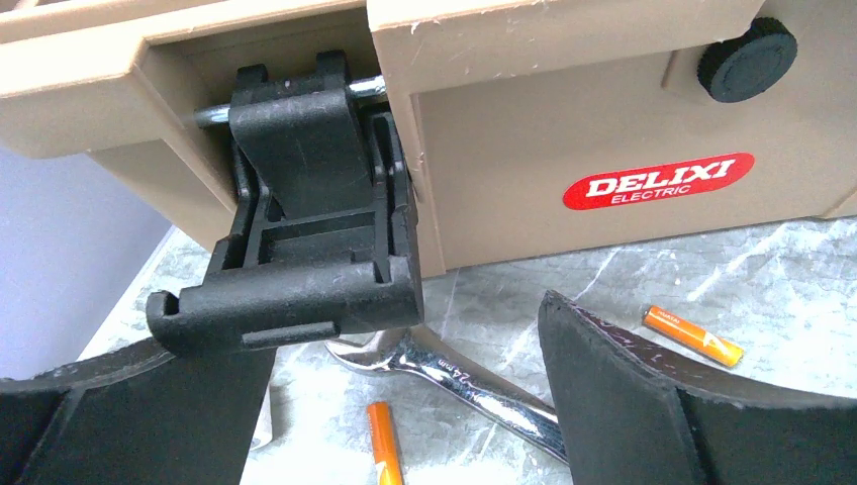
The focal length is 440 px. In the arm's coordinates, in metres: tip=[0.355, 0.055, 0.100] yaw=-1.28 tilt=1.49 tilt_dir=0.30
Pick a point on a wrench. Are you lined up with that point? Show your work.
Wrench: at (408, 351)
Spot straight below the gripper: (409, 296)
Error right in the picture ≈ -0.012 m
Error up in the picture ≈ 0.011 m (as if seen from straight overhead; perspective puts the point's pixel below the landing spot)
Picture right, in the arm's axes = (cos(yaw), sin(yaw)) = (cos(-1.28), sin(-1.28)) = (0.287, -0.958)
Picture up, in the arm's axes = (-sin(yaw), cos(yaw)) = (0.958, 0.287)
Move = error right × picture right + error up × picture up = -0.012 × (0.287, -0.958) + 0.011 × (0.958, 0.287) = (0.007, 0.015) m
Goal = tip + move = (0.355, 0.055) + (0.007, 0.015) = (0.362, 0.070) m
Length of the move = √(0.007² + 0.015²) = 0.017 m
Lined up (within 0.02 m)? 0.017 < 0.02, so yes
